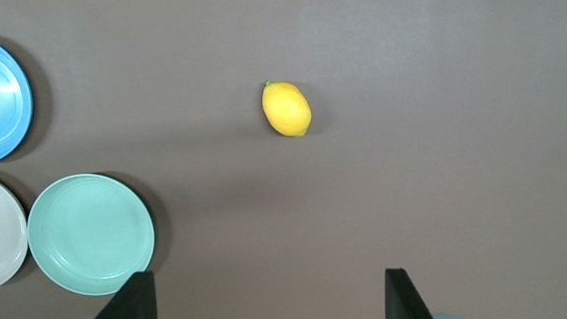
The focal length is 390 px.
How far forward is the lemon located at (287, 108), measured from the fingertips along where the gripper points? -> 38.8 cm
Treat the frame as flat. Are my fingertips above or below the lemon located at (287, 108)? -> below
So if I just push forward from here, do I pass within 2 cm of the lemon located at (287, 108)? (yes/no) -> no
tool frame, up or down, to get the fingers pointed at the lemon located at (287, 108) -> up
